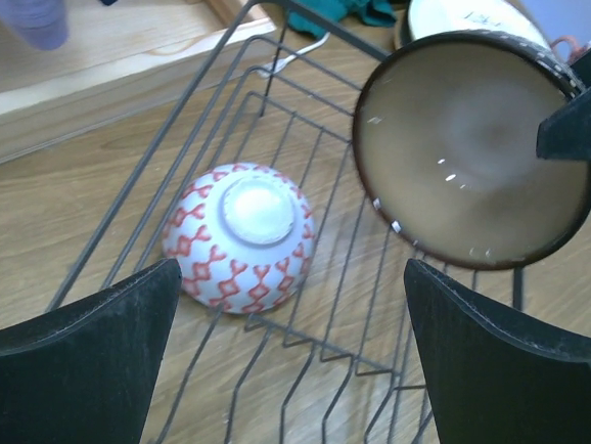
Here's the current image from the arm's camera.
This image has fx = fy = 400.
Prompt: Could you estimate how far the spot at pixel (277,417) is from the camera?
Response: Along the camera's viewing axis, the spot at pixel (277,417) is 29.7 centimeters out.

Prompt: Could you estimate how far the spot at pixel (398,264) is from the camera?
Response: Along the camera's viewing axis, the spot at pixel (398,264) is 38.1 centimeters out.

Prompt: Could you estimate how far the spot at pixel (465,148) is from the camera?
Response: Along the camera's viewing axis, the spot at pixel (465,148) is 19.5 centimeters out.

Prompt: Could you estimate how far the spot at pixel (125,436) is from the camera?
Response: Along the camera's viewing axis, the spot at pixel (125,436) is 10.9 centimeters out.

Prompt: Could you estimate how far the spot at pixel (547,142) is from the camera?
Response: Along the camera's viewing axis, the spot at pixel (547,142) is 13.4 centimeters out.

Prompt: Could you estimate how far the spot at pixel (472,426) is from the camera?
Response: Along the camera's viewing axis, the spot at pixel (472,426) is 9.0 centimeters out.

